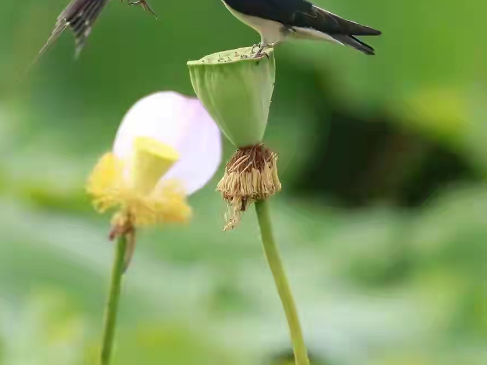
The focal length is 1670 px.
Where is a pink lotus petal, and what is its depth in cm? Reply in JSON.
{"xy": [175, 133], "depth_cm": 119.2}
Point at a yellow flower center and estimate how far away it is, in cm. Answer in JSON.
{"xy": [139, 186], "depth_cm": 121.9}
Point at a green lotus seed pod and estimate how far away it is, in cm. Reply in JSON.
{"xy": [236, 92], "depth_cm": 103.8}
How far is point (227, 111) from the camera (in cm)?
104.7
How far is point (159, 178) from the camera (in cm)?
122.1
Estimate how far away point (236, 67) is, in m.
1.040
